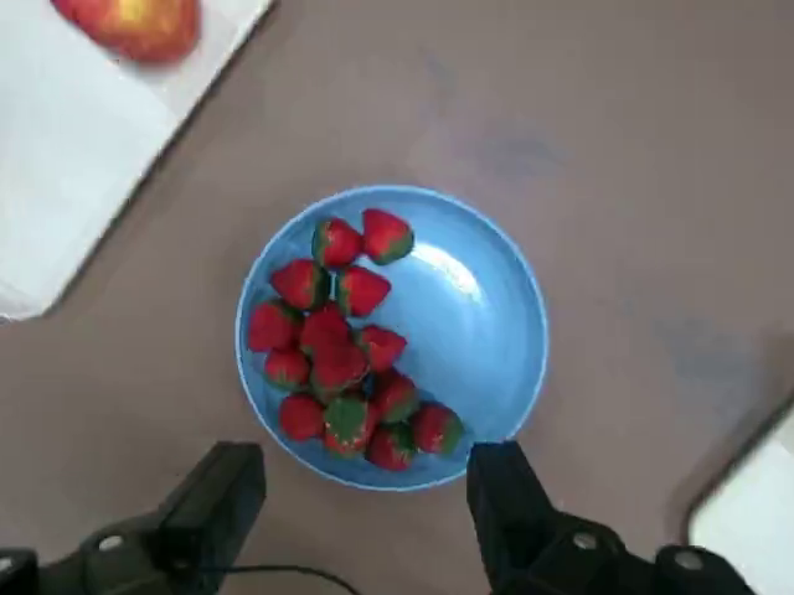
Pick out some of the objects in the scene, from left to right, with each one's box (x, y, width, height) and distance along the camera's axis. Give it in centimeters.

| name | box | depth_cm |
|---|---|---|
| white tray | [0, 0, 273, 320] | 31.1 |
| blue plate | [234, 186, 314, 305] | 32.0 |
| red strawberry | [248, 299, 55, 53] | 29.7 |
| red strawberry | [264, 350, 46, 40] | 30.3 |
| red strawberry | [270, 259, 60, 51] | 29.4 |
| red strawberry | [279, 393, 45, 48] | 30.5 |
| red strawberry | [299, 301, 51, 55] | 30.1 |
| red strawberry | [310, 341, 58, 59] | 27.9 |
| red strawberry | [311, 218, 51, 50] | 28.7 |
| red strawberry | [324, 395, 53, 61] | 28.4 |
| red strawberry | [335, 265, 56, 51] | 29.3 |
| red strawberry | [356, 325, 51, 47] | 29.8 |
| red strawberry | [362, 208, 52, 57] | 28.9 |
| red strawberry | [366, 424, 51, 47] | 30.9 |
| red strawberry | [372, 368, 47, 55] | 30.2 |
| red strawberry | [411, 403, 53, 51] | 30.5 |
| white tray | [690, 408, 104, 187] | 33.9 |

